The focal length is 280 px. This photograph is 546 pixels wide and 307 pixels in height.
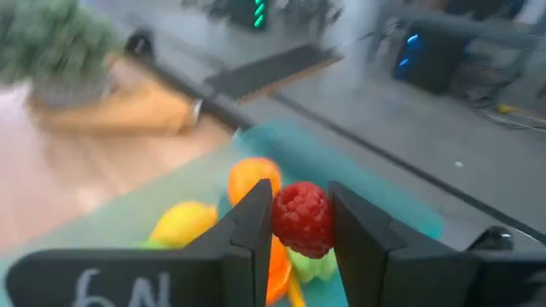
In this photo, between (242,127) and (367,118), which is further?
(367,118)

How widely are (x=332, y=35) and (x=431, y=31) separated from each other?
4.340 ft

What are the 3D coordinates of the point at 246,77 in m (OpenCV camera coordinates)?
(-0.215, -0.642, 2.396)

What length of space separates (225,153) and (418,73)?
274.6 centimetres

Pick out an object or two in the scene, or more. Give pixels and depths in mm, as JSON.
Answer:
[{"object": "red raspberry", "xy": [300, 213], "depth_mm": 94}]

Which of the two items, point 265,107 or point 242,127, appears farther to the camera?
point 265,107

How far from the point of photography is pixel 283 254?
0.712ft

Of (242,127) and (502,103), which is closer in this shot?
(242,127)

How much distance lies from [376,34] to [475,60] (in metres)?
1.132

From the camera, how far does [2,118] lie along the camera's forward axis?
0.366 m

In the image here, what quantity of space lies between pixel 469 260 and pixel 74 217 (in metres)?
0.320

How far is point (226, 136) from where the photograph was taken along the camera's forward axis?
1.253 ft

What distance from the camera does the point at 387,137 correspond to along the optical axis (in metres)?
1.922

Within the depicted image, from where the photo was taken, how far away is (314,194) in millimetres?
98

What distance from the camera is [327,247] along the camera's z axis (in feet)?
0.313

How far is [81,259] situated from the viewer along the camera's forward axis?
3.3 cm

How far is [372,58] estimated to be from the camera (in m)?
3.024

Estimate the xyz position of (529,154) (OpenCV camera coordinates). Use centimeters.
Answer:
(181.2, 2.7, 191.4)
